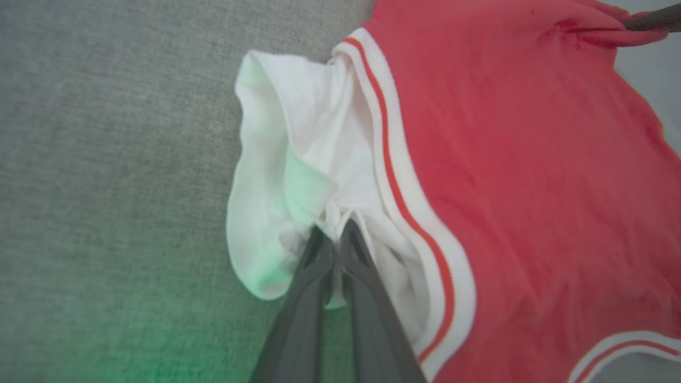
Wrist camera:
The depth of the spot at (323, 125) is 99 mm.
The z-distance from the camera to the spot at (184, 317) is 74 mm.
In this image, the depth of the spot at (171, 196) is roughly 78 mm.
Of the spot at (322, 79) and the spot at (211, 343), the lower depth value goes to the spot at (211, 343).
